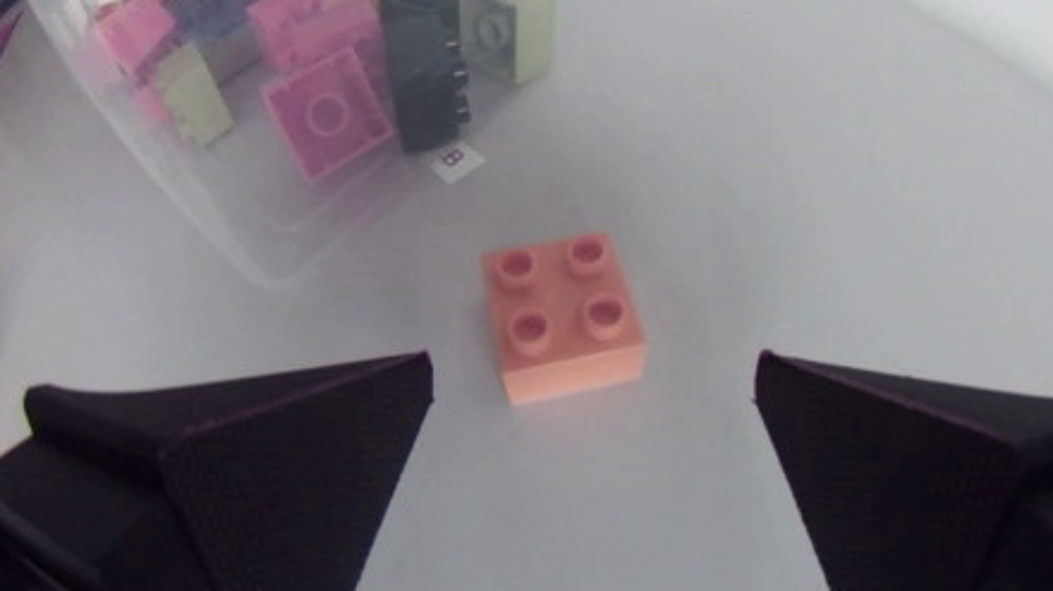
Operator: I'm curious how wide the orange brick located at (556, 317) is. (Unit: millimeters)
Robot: 31 millimeters
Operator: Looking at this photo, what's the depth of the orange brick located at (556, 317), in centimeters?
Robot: 11.7 centimeters
